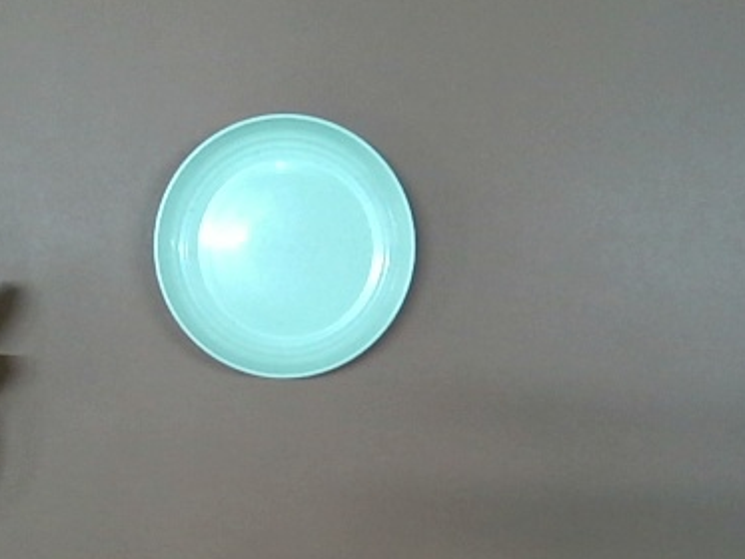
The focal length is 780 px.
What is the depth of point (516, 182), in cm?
59.9
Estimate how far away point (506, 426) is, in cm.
62.1
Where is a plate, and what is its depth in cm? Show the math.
Pixel: (286, 244)
Opposite edges: (284, 114), (284, 376)
Size in the image = 376 − 114 = 262 px
Physical size ≈ 19.7 cm
Distance = focal length × physical size / size in the image = 780 × 19.7 / 262 = 58.6 cm
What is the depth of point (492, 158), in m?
0.60
